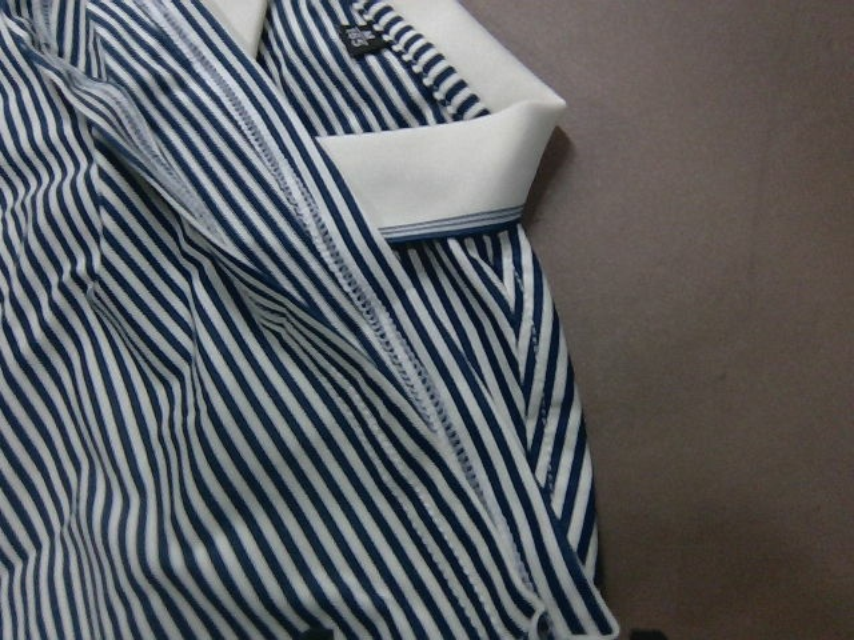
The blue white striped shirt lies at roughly 19.9 centimetres from the camera.
